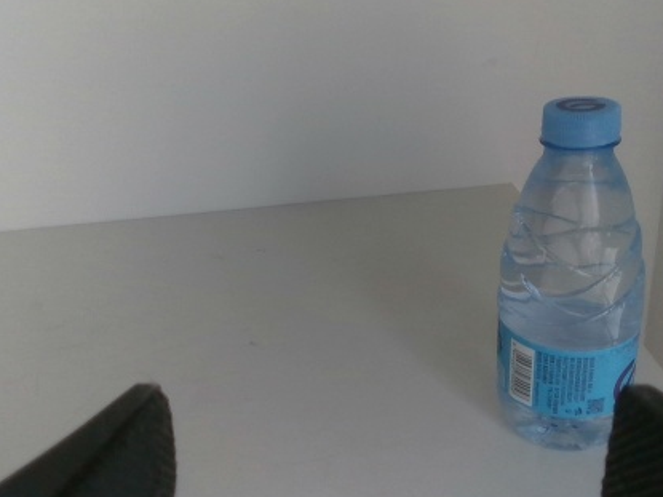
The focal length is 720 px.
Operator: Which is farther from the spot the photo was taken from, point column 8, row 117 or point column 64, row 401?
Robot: point column 8, row 117
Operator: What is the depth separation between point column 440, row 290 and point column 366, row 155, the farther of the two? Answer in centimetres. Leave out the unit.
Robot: 14.3
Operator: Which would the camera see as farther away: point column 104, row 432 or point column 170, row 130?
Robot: point column 170, row 130
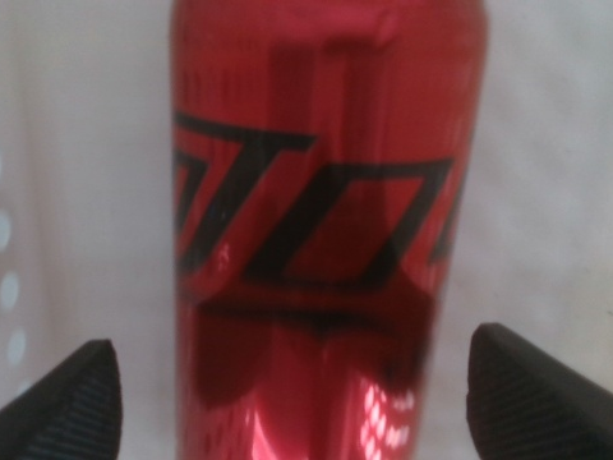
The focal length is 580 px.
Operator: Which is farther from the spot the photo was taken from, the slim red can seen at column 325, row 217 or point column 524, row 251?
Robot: point column 524, row 251
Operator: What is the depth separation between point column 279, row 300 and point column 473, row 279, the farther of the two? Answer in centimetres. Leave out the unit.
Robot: 3.2
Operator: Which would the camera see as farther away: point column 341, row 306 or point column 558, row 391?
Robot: point column 341, row 306
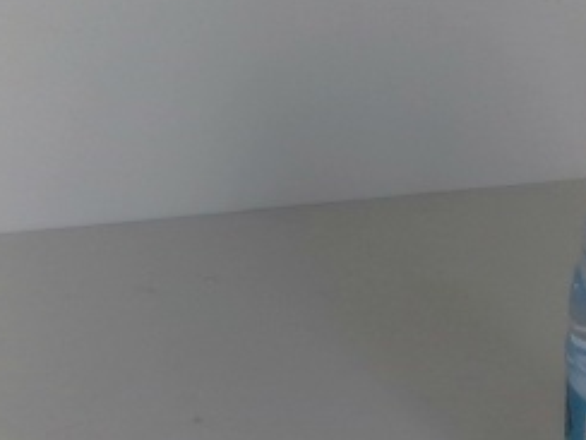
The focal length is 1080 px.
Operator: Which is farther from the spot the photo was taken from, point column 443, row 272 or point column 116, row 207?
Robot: point column 116, row 207
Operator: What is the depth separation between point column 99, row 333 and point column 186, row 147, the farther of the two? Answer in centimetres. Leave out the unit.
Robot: 11.1
